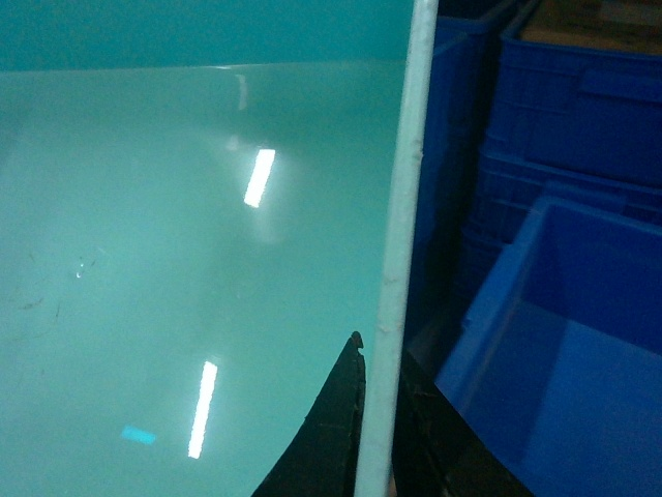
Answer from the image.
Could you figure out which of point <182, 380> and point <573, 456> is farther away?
point <573, 456>
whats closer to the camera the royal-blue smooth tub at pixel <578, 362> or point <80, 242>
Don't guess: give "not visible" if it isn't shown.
point <80, 242>
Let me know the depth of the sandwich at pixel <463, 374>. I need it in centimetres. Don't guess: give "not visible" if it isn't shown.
not visible
